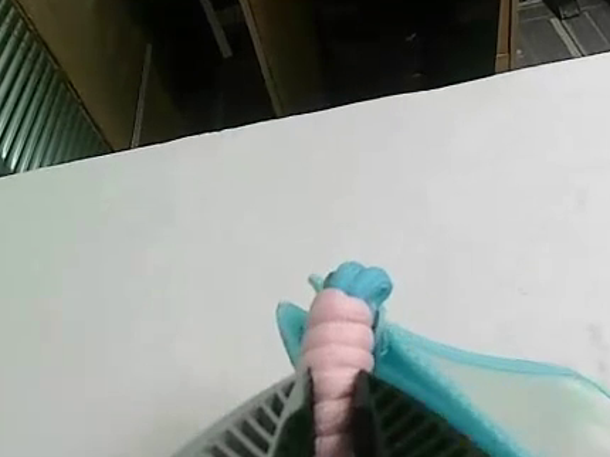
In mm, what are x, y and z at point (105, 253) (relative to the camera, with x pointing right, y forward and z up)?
(-139, 462, -18)

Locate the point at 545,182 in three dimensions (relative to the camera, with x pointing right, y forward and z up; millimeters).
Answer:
(159, 414, 31)

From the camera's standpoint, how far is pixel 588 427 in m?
0.29

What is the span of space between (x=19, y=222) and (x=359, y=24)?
0.98m

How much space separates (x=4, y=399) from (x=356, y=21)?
1.11m

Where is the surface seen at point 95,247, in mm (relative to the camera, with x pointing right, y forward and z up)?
(-148, 469, -14)

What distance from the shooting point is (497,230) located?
0.40 meters

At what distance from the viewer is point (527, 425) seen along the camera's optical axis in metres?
0.30

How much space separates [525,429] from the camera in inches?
11.71

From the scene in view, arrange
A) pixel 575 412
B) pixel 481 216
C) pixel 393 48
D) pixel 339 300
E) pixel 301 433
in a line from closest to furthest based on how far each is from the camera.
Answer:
pixel 301 433 → pixel 339 300 → pixel 575 412 → pixel 481 216 → pixel 393 48

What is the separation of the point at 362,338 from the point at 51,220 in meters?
0.41

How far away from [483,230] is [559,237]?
46 millimetres

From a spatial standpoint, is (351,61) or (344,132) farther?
(351,61)

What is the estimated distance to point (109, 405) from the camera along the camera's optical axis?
374 mm

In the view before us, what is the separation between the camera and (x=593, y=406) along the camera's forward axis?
30.3cm

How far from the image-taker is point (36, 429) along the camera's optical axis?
376 mm

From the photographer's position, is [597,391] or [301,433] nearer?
[301,433]

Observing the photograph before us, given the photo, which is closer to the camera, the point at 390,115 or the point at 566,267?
the point at 566,267

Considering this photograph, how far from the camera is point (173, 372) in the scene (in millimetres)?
379

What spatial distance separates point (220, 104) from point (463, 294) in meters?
1.68

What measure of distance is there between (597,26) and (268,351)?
1732mm

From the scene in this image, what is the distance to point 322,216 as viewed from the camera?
438 millimetres

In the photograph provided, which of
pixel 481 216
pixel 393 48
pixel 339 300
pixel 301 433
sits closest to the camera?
pixel 301 433
